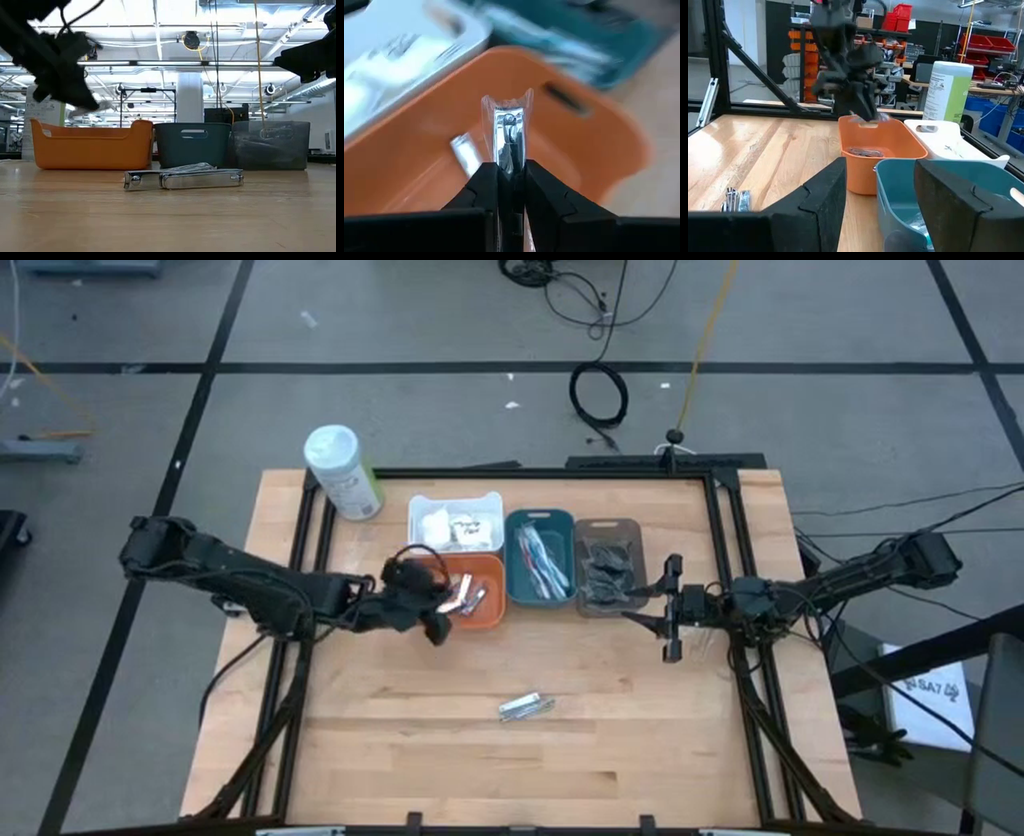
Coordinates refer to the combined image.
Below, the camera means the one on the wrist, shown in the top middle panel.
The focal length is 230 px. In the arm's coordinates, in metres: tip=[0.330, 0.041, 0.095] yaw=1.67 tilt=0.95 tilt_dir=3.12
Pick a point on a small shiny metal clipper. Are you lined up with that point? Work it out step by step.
Small shiny metal clipper: pixel (506, 136)
Spot straight below the gripper: (511, 167)
Gap right in the image ≈ -0.006 m
Gap up in the image ≈ 0.007 m
Image right, in the arm's axes = (cos(yaw), sin(yaw)) = (cos(1.67), sin(1.67)) = (-0.099, 0.995)
Image up, in the arm's axes = (-sin(yaw), cos(yaw)) = (-0.995, -0.099)
Move = gap right × image right + gap up × image up = -0.006 × (-0.099, 0.995) + 0.007 × (-0.995, -0.099) = (-0.006, -0.007) m
Goal = tip + move = (0.330, 0.041) + (-0.006, -0.007) = (0.324, 0.034) m
Length of the move = √((-0.006)² + (-0.007)²) = 0.009 m
Lined up (within 0.02 m)? 0.009 < 0.02, so yes
